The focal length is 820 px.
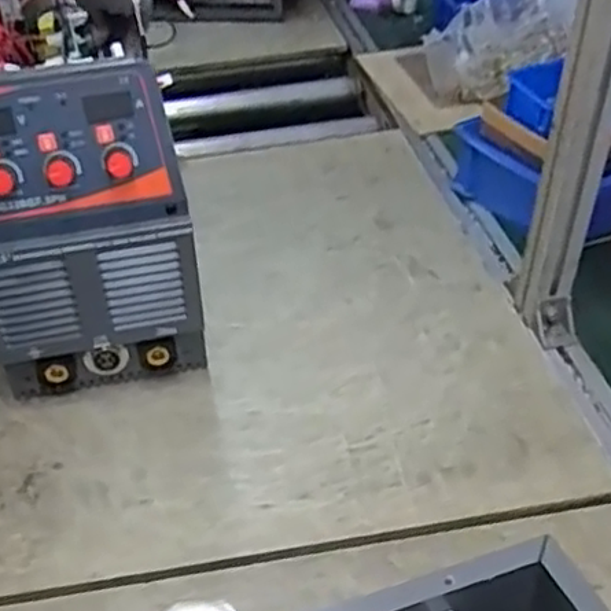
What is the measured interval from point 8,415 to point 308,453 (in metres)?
0.309

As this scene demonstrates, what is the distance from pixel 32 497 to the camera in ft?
2.356

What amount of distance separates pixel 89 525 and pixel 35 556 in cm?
5.3

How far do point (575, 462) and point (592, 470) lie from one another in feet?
0.050

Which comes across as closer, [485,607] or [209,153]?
[485,607]

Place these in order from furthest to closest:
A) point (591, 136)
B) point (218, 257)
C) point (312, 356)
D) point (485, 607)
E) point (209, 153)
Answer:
point (209, 153)
point (218, 257)
point (312, 356)
point (591, 136)
point (485, 607)

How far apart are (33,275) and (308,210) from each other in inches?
18.42

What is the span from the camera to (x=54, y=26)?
36.12 inches

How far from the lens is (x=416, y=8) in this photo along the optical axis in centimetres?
168.7

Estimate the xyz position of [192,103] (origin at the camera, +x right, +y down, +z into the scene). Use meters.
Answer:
(-0.190, -0.324, 1.411)

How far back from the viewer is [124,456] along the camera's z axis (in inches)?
29.74

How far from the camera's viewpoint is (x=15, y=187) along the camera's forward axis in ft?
2.236

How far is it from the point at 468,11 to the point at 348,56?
27.7 centimetres

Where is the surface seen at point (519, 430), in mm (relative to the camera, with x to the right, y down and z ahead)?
(195, 118, 756)

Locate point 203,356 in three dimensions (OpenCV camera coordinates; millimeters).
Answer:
(-106, 55, 838)

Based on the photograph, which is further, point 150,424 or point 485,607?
point 150,424

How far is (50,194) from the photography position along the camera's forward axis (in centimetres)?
69.7

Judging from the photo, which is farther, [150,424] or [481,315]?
[481,315]

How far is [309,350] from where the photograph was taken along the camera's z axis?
2.872 ft

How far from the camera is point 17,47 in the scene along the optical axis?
34.64 inches

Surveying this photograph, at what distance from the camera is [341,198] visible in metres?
1.144

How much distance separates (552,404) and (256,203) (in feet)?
1.707

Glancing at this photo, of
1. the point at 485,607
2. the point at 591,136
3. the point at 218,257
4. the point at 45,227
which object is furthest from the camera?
the point at 218,257
